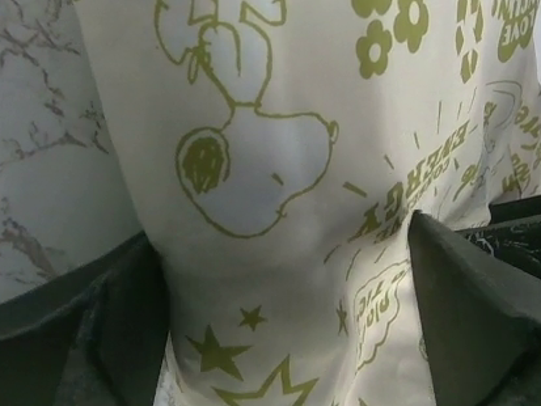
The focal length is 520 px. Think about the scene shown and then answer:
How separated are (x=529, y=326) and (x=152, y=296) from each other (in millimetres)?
86

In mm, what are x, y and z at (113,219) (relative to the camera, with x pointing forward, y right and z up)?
(145, -43, -4)

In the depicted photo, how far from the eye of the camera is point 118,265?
109 mm

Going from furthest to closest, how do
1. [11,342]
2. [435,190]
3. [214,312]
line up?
[435,190] > [214,312] > [11,342]

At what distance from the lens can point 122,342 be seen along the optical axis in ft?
0.363

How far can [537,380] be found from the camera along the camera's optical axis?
0.073 metres

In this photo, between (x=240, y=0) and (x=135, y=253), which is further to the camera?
(x=135, y=253)

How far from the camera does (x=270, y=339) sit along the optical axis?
12.0 centimetres

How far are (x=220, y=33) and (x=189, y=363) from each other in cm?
7.7

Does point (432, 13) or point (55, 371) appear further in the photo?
point (432, 13)

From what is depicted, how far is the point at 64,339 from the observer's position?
8.5 cm

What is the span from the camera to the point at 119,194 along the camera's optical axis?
0.145 metres

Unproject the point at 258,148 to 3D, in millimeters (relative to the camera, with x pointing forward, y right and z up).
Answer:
(99, -2, 11)

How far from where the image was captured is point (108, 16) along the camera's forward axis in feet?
0.292

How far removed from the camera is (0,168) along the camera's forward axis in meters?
0.124

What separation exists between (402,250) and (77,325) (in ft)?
0.343

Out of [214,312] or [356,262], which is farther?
[356,262]

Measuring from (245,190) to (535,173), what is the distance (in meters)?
0.237

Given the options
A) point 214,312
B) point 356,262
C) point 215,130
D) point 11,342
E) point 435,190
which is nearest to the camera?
point 11,342

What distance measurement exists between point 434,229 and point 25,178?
0.335 feet

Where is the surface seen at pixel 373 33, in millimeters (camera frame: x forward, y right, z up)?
(109, 23, 37)

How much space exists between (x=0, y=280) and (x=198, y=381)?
0.175ft

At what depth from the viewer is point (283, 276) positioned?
11.5cm
